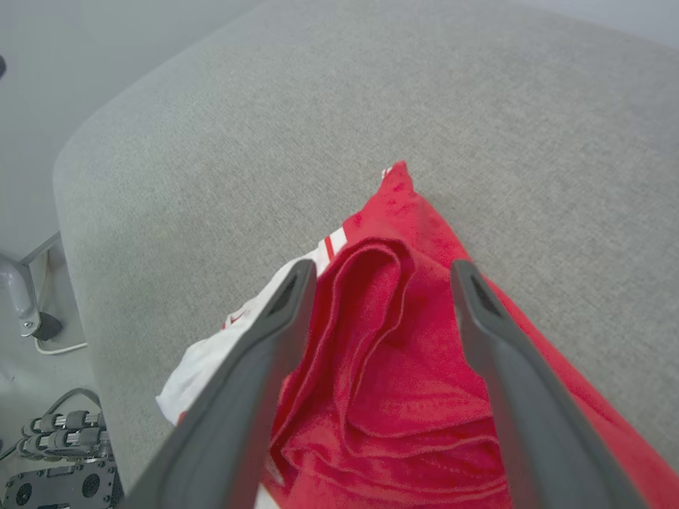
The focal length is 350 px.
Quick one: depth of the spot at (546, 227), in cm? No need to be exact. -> 18 cm.
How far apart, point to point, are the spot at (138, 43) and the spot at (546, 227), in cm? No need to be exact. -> 68 cm.
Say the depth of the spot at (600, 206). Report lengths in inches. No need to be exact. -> 7 in.
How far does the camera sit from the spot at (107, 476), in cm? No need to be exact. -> 42 cm.
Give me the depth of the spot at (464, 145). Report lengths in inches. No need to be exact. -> 9 in.
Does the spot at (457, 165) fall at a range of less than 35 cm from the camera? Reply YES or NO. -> YES.
